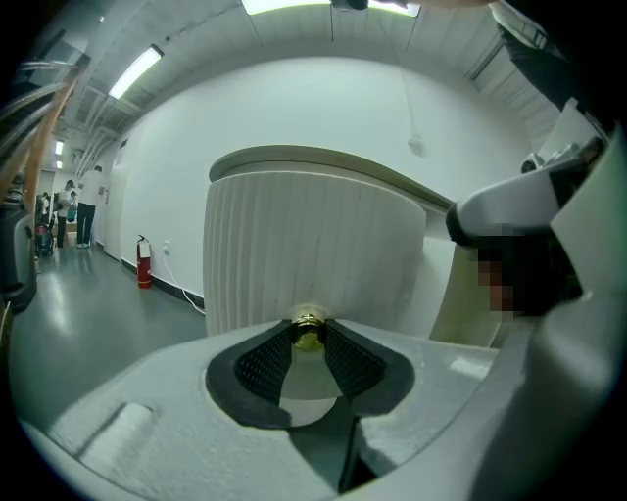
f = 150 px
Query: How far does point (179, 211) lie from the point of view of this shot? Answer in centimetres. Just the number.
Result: 92.1
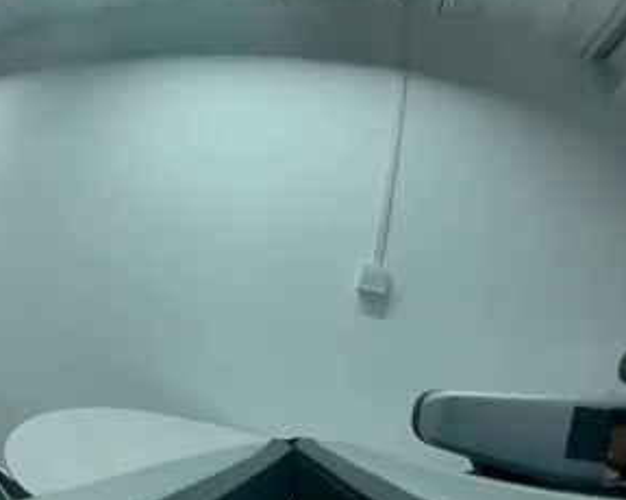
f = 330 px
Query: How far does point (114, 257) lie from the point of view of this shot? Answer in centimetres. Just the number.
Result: 116.6
